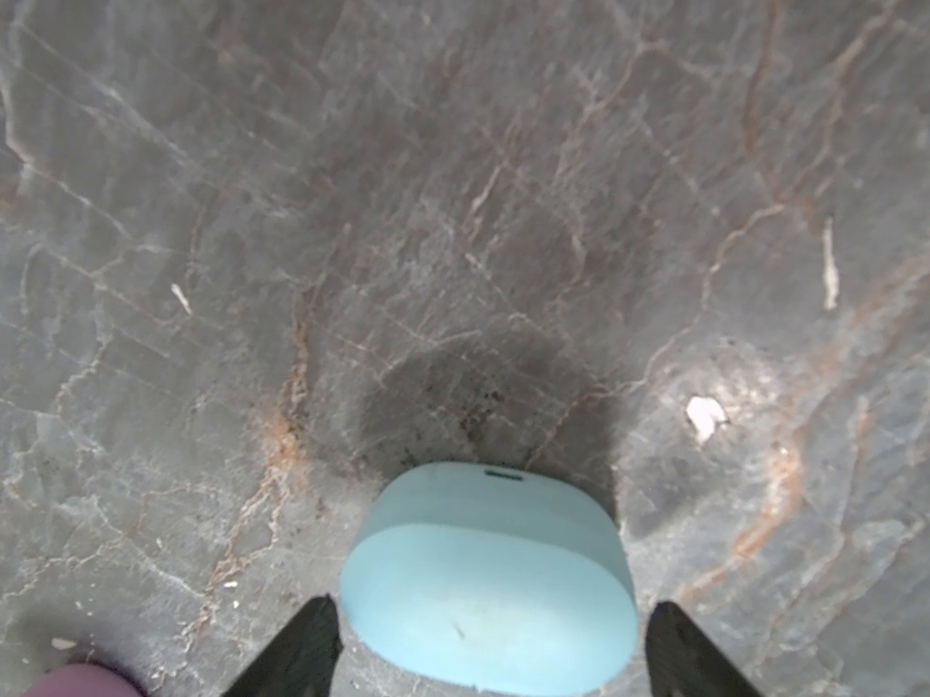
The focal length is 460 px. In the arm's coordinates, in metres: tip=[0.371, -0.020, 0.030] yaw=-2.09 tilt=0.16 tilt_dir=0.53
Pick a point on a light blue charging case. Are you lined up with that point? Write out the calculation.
Light blue charging case: at (488, 593)
Where the gripper would land: (489, 622)
Error right in the image ≈ 0.000 m
Error up in the image ≈ 0.015 m
Image right, in the arm's axes = (cos(yaw), sin(yaw)) = (cos(-2.09), sin(-2.09)) = (-0.496, -0.868)
Image up, in the arm's axes = (-sin(yaw), cos(yaw)) = (0.868, -0.496)
Move = error right * image right + error up * image up = 0.000 * (-0.496, -0.868) + 0.015 * (0.868, -0.496) = (0.013, -0.007) m
New position = tip + move = (0.371, -0.020) + (0.013, -0.007) = (0.384, -0.027) m
Length of the move = sqrt(0.013^2 + (-0.007)^2) = 0.015 m
Lined up (within 0.02 m)? 0.015 < 0.02, so yes
